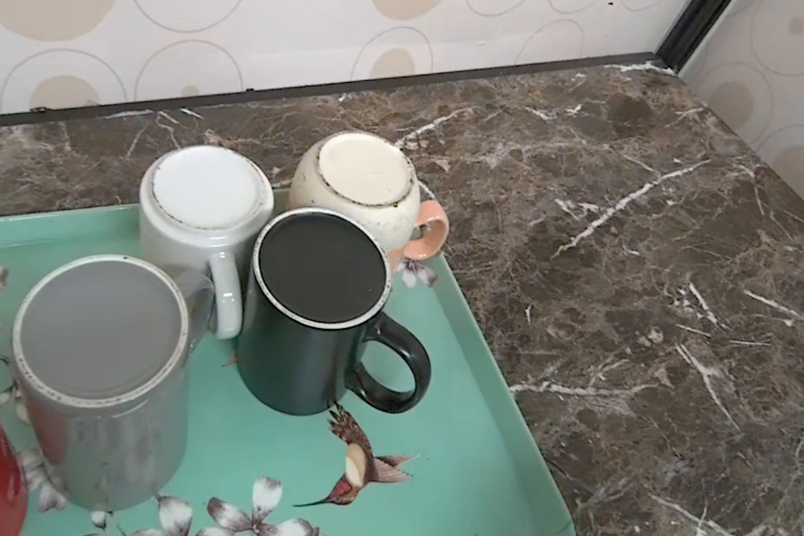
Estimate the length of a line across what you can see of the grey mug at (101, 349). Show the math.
Physical span ≈ 12.8 cm
Edges: (101, 254), (101, 510)
Apparent span = 510 - 254 = 256 px
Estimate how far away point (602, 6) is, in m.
0.73
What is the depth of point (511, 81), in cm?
68.2
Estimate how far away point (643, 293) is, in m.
0.52
